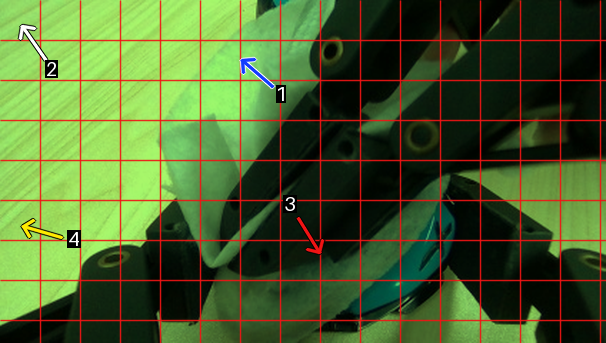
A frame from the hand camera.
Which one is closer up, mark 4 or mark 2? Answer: mark 4
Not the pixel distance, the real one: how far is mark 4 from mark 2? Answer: approx. 12.9 centimetres
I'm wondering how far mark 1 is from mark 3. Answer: approx. 4.7 centimetres
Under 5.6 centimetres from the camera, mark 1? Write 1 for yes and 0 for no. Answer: 0
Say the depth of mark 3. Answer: approx. 6.8 centimetres
